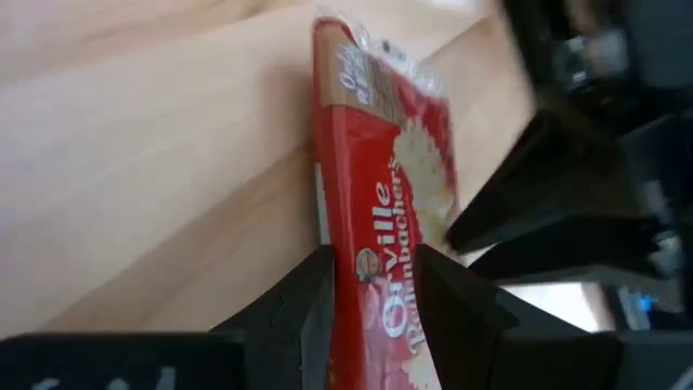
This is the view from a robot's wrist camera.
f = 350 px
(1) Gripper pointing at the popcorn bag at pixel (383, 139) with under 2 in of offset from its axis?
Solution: yes
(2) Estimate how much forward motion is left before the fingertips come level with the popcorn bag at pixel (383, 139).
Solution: 1.2 in
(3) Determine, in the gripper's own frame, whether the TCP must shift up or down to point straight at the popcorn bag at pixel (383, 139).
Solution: up
